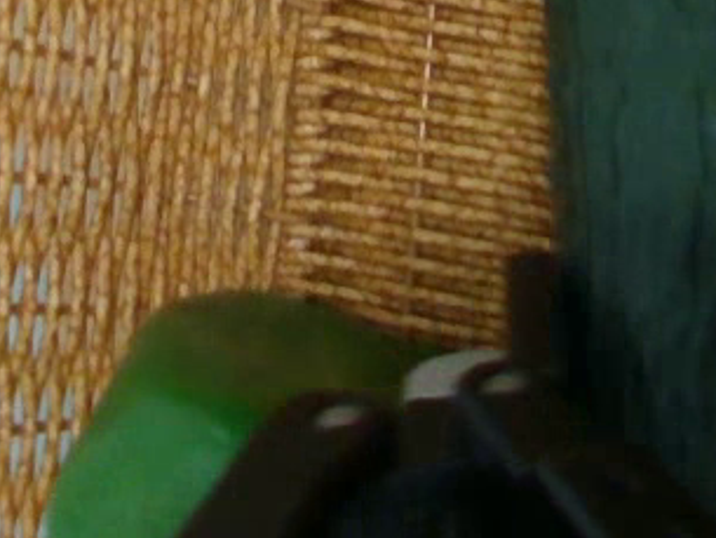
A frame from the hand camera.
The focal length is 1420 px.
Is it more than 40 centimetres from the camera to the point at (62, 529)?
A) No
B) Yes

A

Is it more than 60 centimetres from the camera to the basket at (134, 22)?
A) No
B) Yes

A

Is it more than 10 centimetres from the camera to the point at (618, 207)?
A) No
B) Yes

B

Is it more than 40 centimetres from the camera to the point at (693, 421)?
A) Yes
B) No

B

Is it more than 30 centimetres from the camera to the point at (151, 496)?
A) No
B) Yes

A

